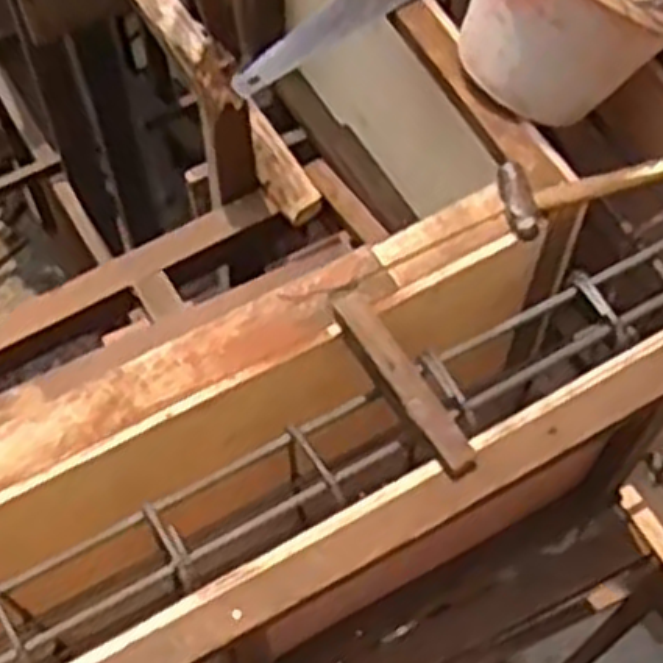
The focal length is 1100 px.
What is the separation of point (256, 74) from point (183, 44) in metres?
0.56

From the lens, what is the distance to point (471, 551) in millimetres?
1327

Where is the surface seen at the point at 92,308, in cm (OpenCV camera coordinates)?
(-34.2, -3.2, 159.3)

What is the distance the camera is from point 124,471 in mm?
1061

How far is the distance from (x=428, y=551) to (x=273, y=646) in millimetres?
217

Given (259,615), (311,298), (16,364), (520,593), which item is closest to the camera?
(259,615)

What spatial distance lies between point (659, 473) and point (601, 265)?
0.34 meters

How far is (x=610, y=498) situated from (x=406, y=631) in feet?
1.04

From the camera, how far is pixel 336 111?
1599 millimetres

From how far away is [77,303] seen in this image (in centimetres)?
158.3

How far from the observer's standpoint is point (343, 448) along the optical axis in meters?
1.20

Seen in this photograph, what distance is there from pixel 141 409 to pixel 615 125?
1.952ft

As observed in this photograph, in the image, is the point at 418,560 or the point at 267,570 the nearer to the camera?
the point at 267,570

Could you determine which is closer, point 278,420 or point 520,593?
point 278,420

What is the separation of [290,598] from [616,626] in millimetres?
2019

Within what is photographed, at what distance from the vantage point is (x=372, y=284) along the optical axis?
108.7 cm

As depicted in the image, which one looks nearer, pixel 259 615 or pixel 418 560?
pixel 259 615

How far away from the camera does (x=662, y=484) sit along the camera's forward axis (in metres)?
1.41

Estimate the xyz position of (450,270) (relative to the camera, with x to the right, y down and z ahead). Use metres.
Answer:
(0.117, -0.058, 1.110)

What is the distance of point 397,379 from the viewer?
102.0cm

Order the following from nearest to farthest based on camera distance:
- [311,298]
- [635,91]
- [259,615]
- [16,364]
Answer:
[259,615], [311,298], [635,91], [16,364]

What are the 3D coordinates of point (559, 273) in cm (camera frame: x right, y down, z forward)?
(24.6, -6.0, 121.4)

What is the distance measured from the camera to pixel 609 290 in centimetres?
124.7
